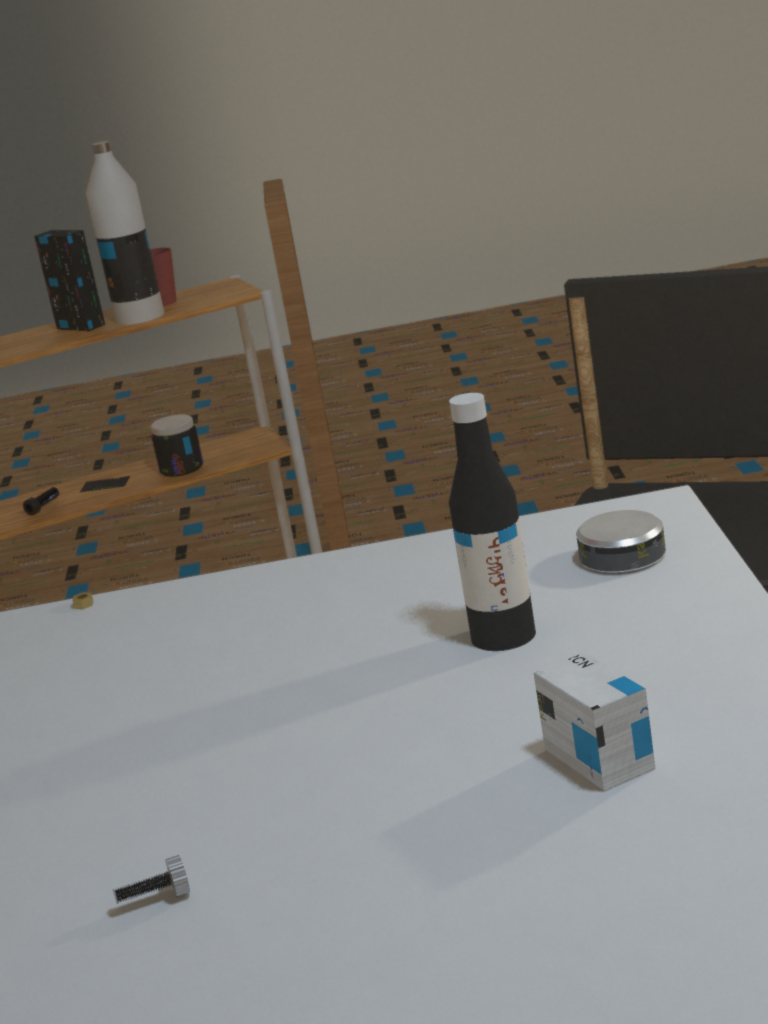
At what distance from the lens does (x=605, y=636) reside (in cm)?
151.5

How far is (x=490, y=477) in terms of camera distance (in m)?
1.47

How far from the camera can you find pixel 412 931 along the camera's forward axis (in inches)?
45.32

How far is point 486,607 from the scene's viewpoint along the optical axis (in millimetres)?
1508

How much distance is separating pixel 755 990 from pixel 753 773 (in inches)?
9.95

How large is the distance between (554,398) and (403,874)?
12.967ft

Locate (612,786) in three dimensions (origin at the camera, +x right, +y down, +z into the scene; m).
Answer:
(0.173, 0.207, 1.277)

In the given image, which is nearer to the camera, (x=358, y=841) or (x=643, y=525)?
(x=358, y=841)

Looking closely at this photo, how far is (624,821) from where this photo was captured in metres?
1.23

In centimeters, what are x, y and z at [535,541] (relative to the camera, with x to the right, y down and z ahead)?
(15.6, 3.0, 174.2)

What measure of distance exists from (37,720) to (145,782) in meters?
0.19

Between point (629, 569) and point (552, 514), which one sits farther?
point (552, 514)

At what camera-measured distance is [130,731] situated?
1496 millimetres

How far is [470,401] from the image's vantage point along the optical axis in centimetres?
145.7

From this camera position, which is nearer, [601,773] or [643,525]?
[601,773]

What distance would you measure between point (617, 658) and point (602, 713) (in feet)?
0.73

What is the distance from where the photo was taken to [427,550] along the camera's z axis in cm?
176.7
